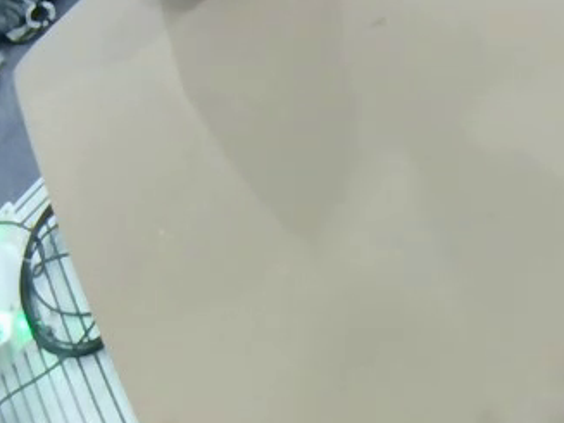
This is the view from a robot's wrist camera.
Question: The spot at column 418, row 399 is how far from the camera? [inches]
Answer: ~15.9 in

Question: From where this photo was taken, how far away is the spot at column 350, row 418? [inches]
Answer: ~16.5 in

Question: Which has the larger depth value, the spot at column 325, row 373 or the spot at column 495, row 418?
Answer: the spot at column 325, row 373

Question: dist the spot at column 350, row 418 to the spot at column 418, row 399? [inches]
Answer: ~2.0 in

Question: Length of the straight line joining the spot at column 478, row 296 and the spot at column 495, row 418? [inches]
Answer: ~3.3 in

